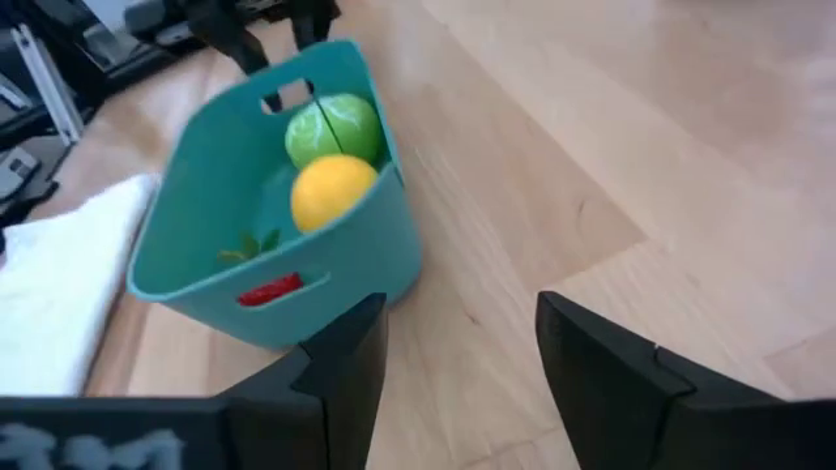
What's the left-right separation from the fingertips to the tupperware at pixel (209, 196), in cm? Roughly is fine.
12cm left
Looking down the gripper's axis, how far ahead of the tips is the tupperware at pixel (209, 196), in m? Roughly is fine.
about 0.11m
